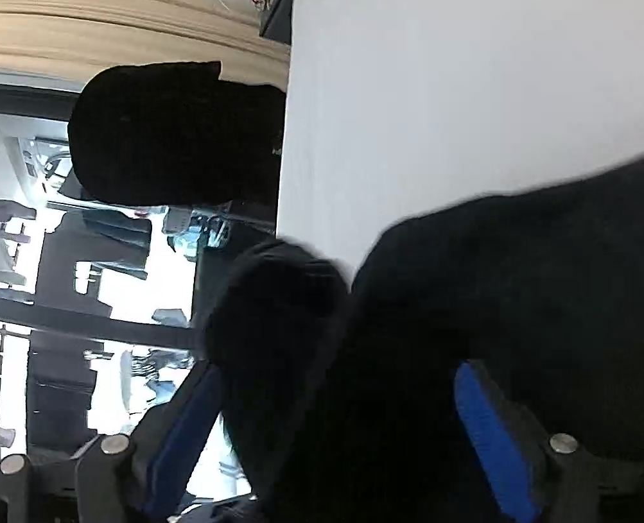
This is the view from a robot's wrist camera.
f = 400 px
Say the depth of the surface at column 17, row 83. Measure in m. 1.059
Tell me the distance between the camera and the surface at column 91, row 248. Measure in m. 1.971
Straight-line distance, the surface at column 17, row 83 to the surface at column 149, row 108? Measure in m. 0.659
